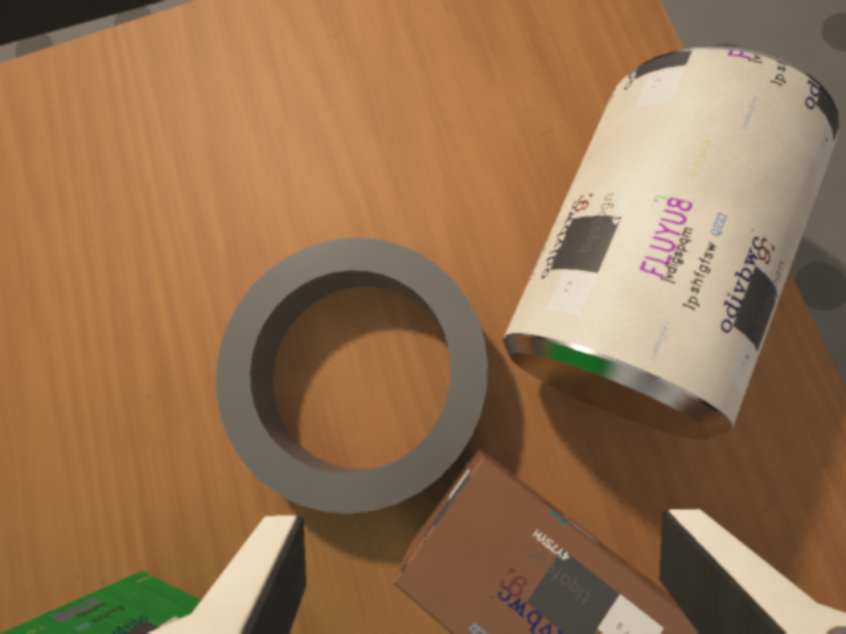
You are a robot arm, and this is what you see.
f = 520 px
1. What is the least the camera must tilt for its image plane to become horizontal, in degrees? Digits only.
13
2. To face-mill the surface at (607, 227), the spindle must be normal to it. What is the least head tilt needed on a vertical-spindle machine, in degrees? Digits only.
37
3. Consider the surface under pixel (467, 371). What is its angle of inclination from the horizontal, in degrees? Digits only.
0
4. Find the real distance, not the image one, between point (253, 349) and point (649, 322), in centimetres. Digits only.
13.9
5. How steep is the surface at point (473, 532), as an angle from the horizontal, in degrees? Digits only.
0
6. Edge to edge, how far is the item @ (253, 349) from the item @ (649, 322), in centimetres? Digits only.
0.8
